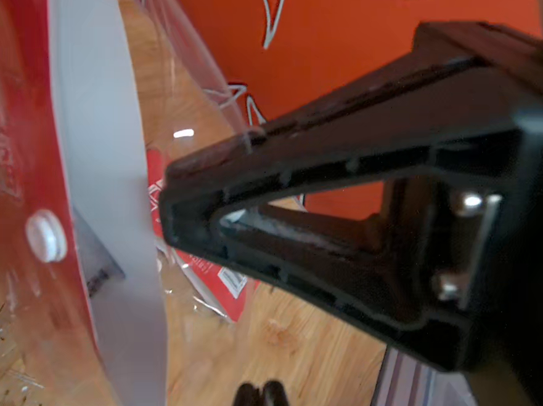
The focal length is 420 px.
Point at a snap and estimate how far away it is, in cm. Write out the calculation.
Location: (44, 236)
Endpoints: (38, 211), (55, 262)
Size in pixels = sqrt((55 - 38)^2 + (262 - 211)^2) = 54 px
Real size: about 1.1 cm
Depth = focal length * real size / size in pixels = 420 * 1.1 / 54 = 8.6 cm
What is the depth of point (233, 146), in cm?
10.6
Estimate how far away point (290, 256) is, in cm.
10.8
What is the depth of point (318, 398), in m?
0.382
